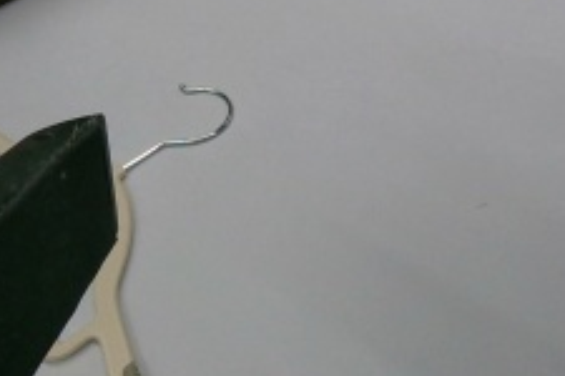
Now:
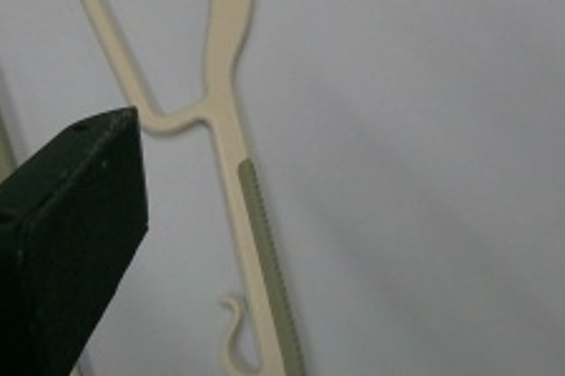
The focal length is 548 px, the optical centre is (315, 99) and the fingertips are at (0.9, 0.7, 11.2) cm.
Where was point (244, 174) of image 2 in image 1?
out of view
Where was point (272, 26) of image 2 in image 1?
[150, 246]
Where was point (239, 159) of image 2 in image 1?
[124, 363]
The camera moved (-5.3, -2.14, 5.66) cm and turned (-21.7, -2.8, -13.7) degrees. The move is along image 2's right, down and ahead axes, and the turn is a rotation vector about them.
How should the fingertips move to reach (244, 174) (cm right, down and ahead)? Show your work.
In image 1: out of view, so can't triangulate
Estimated depth ≈ 18.6 cm
Right of the camera = (x - centre x) * depth / focal length = (244 - 315) * 18.6 / 548 = -2.4 cm
Down from the camera = (y - centre y) * depth / focal length = (174 - 99) * 18.6 / 548 = 2.5 cm
Offset = (right, down, depth) - fingertips = (-2.4, 2.5, 18.6) - (0.9, 0.7, 11.2) = (-3.3, 1.8, 7.4) cm
Between the fingers? no
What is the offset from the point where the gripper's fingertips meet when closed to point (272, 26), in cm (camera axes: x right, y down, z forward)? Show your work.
In image 1: (150, 246)
Lens distortion: small
With the camera's turn undone = (150, 246) rotated by (21.7, 2.8, 13.7) degrees = (176, -3)
Parallax in x = 176 - 272 = -96 px
Pixels from centre = 176 - 315 = -139 px
Depth = (focal length * move right - pixels from centre * move ahead) / parallax = (548 * (-5.3) - (-139) * 5.66) / (-96) = (-2904.4 - (-786.74)) / (-96) = -2117.66 / (-96) = 22.1 cm
Right of the camera = (x - centre x) * depth / focal length = (272 - 315) * 22.1 / 548 = -1.7 cm
Down from the camera = (y - centre y) * depth / focal length = (26 - 99) * 22.1 / 548 = -2.9 cm
Offset = (right, down, depth) - fingertips = (-1.7, -2.9, 22.1) - (0.9, 0.7, 11.2) = (-2.6, -3.6, 10.9) cm
Between the fingers? no
